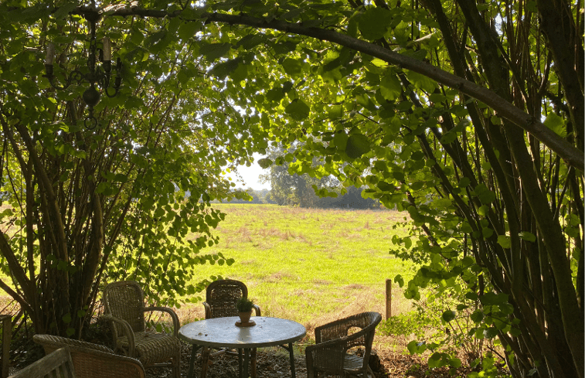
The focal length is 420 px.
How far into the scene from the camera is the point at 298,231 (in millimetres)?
18156

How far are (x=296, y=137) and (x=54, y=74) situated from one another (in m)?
1.44

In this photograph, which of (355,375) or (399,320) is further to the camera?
(399,320)

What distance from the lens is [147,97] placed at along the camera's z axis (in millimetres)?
3611

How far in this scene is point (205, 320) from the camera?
11.1 ft

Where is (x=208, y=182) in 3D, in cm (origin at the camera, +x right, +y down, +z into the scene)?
(-68, -5, 338)

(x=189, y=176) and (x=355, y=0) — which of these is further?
(x=189, y=176)

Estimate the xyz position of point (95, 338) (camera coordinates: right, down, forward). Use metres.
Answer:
(-1.79, 1.36, 3.79)

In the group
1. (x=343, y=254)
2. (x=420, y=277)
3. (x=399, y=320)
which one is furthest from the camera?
(x=343, y=254)

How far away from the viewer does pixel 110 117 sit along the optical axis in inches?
102

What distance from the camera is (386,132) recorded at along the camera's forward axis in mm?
1503

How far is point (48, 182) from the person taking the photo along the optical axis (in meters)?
3.19

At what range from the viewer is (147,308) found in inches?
144

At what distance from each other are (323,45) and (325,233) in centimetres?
1602

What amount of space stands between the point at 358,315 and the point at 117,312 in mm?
2029

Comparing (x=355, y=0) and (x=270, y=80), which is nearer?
(x=355, y=0)

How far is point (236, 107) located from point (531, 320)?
2.39 metres

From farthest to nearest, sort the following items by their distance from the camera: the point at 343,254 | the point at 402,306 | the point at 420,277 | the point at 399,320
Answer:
the point at 343,254 > the point at 402,306 > the point at 399,320 > the point at 420,277

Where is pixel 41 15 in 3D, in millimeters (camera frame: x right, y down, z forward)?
(-691, -476, 1147)

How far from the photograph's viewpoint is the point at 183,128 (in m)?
3.60

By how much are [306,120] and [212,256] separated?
4.74ft

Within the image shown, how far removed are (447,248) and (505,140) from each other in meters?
0.42

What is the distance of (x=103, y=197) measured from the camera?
3604 mm
